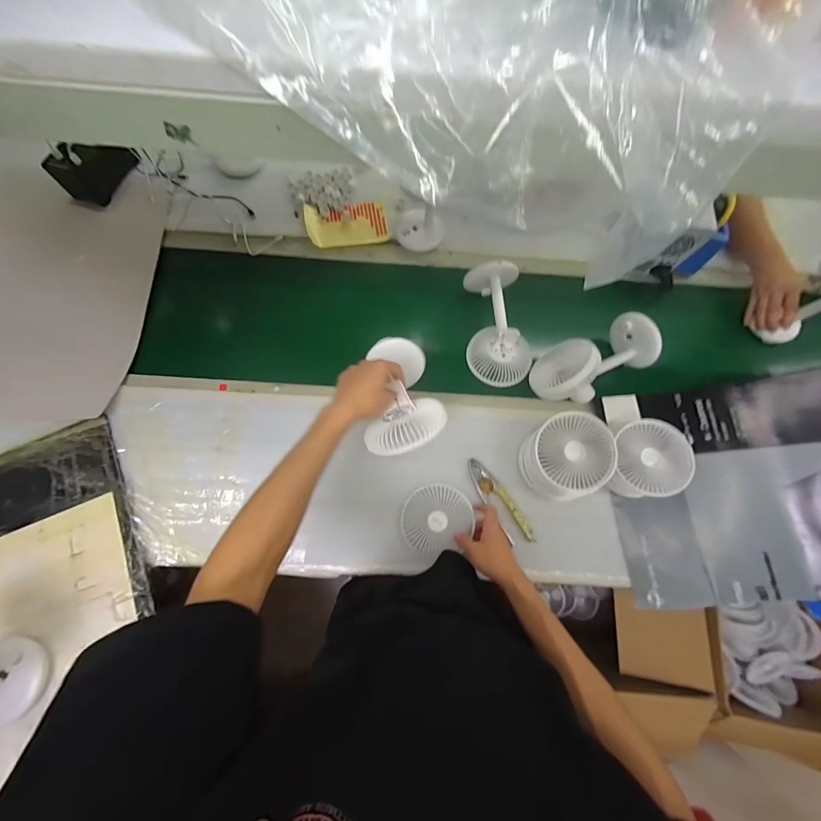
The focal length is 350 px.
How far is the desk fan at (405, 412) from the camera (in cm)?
59.2
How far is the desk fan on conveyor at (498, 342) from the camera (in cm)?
71.7
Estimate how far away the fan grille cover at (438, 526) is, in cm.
61.4
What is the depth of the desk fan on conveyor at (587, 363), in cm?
66.8
